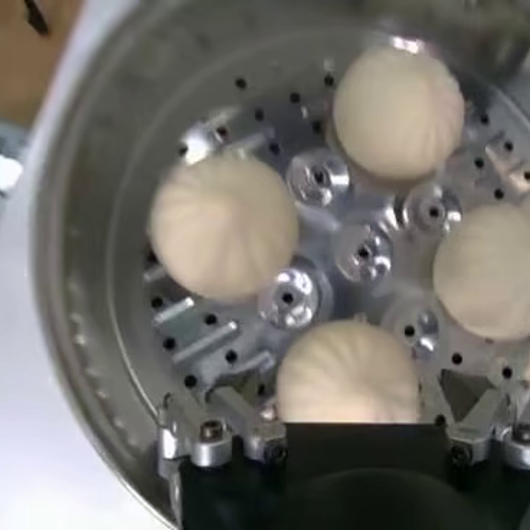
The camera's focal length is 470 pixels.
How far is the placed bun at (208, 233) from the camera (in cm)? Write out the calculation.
Physical size ≈ 7.4 cm
Endpoints: (156, 252), (293, 204)
Apparent size = sqrt((293 - 156)^2 + (252 - 204)^2) = 145 px
Depth = focal length * physical size / apparent size = 470 * 7.4 / 145 = 24.0 cm
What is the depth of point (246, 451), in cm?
14.7
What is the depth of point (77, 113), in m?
0.198
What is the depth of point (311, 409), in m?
0.243
